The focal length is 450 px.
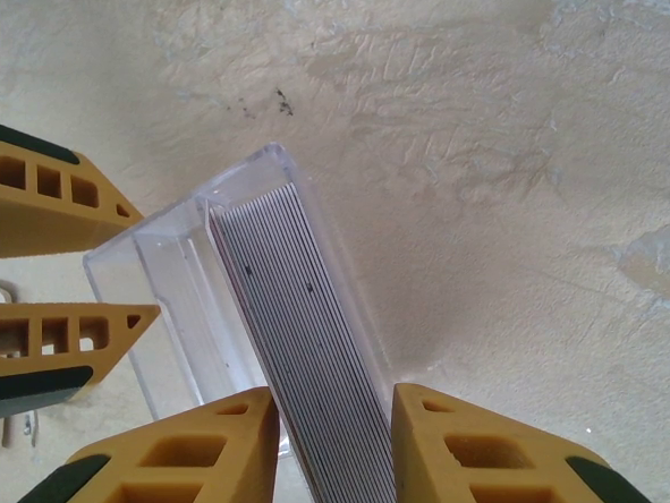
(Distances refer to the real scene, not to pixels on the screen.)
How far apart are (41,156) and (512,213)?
0.159 meters

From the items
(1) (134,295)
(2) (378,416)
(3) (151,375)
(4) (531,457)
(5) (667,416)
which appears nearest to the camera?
(4) (531,457)

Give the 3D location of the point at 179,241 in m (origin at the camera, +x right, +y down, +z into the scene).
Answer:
(-0.069, -0.004, 0.199)

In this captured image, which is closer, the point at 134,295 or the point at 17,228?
the point at 17,228

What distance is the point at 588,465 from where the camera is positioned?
0.062 metres

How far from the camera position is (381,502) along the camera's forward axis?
0.323 feet

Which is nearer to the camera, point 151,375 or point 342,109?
point 342,109

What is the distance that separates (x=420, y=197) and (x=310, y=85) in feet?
0.199

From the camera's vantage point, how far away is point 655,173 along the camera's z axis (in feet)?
0.449

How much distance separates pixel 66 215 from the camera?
0.148 meters

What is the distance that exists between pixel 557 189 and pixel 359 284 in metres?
0.078

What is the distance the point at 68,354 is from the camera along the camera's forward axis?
0.131 metres

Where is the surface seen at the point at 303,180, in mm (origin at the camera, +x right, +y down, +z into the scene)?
(-12, -28, 174)

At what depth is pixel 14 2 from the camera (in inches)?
8.50

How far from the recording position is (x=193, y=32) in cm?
18.4

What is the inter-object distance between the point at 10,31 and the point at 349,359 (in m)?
0.245

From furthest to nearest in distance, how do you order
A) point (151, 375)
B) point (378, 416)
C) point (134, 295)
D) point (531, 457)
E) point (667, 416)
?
1. point (151, 375)
2. point (134, 295)
3. point (667, 416)
4. point (378, 416)
5. point (531, 457)

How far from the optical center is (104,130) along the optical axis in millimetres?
208

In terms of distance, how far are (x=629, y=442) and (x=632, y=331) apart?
3.9 cm

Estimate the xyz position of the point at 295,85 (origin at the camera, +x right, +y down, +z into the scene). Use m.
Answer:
(-0.016, -0.065, 0.173)

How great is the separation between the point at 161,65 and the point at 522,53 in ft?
0.479

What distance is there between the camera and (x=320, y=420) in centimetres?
9.9

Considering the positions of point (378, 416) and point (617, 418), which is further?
point (617, 418)
